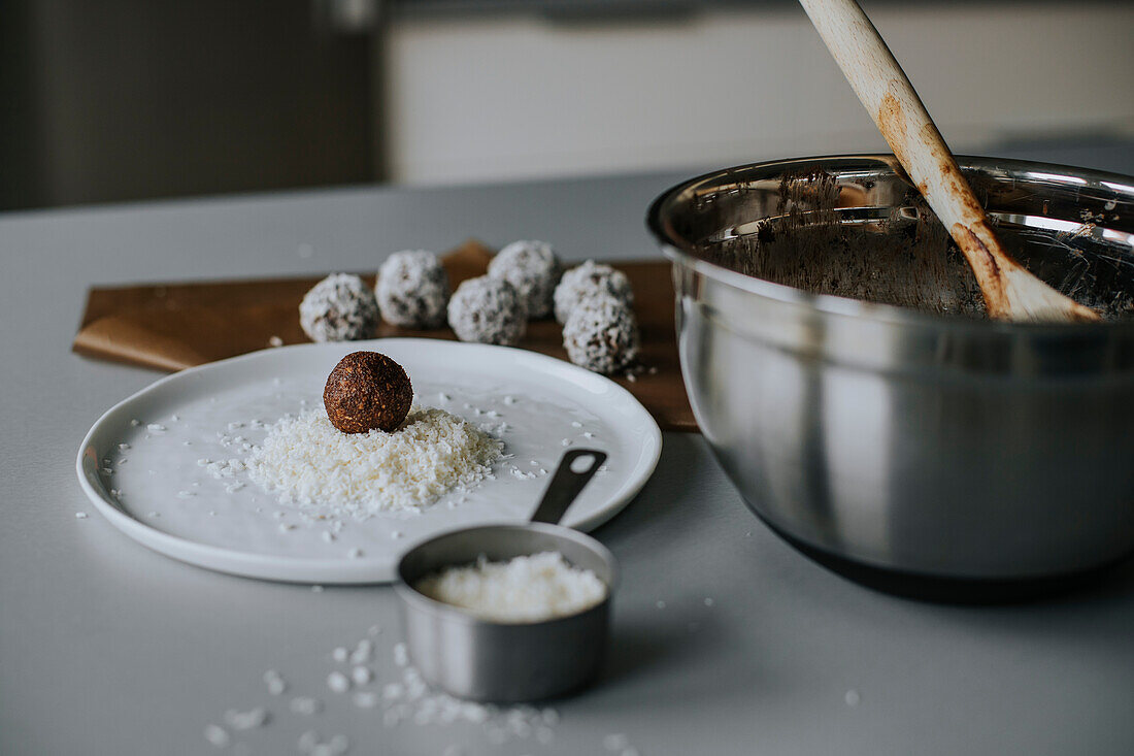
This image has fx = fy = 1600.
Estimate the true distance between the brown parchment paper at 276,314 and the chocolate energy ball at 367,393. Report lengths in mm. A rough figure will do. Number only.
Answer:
187
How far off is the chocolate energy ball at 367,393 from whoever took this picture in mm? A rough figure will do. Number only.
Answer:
558
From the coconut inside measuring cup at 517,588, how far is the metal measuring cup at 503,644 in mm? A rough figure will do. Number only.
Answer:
26
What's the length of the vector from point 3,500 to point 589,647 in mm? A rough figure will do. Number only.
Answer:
227
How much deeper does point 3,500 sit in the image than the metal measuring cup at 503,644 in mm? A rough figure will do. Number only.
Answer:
115
